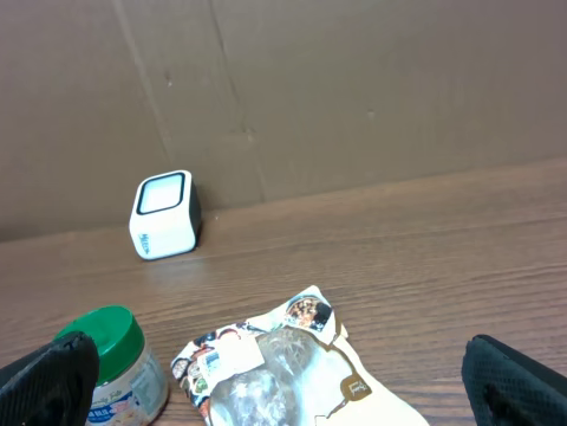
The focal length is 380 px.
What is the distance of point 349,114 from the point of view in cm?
56.4

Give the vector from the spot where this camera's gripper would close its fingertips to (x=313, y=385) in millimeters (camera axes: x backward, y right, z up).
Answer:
(-180, 22, -89)

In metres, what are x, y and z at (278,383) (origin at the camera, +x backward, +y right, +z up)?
(-0.276, -0.004, -0.123)

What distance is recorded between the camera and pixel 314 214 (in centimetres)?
56.7

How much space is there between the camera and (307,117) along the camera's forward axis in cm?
57.6

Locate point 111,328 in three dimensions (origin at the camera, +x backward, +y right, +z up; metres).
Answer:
(-0.291, -0.131, -0.088)

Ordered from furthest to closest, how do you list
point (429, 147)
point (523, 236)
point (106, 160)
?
point (106, 160) > point (429, 147) > point (523, 236)

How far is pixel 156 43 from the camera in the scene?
0.561 m

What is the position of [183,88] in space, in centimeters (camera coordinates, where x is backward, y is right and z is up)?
(-58.8, -15.4, 19.2)

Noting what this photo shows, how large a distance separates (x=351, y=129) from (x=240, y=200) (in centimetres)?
22.2

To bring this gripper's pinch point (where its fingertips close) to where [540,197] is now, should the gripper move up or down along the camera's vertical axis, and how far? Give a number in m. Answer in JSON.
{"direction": "up", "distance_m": 0.054}

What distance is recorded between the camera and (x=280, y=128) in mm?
591

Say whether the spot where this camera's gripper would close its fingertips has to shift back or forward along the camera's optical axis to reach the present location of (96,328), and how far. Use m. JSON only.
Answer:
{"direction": "forward", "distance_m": 0.200}

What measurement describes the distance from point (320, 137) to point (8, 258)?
0.607m

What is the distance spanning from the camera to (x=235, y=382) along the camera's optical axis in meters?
0.281

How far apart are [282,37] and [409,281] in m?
0.366

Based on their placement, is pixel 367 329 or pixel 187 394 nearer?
pixel 187 394

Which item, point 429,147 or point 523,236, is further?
point 429,147

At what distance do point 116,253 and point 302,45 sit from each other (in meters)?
0.423

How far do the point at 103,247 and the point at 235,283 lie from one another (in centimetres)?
30.9

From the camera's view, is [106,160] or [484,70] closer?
[484,70]

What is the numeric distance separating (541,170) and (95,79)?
26.69 inches

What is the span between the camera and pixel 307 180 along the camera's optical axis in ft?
2.046

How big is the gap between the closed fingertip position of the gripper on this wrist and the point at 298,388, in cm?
20.0

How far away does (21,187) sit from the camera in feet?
2.402

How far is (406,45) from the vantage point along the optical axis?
1.670ft

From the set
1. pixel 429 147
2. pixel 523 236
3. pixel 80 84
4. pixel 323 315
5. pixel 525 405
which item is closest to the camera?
pixel 525 405
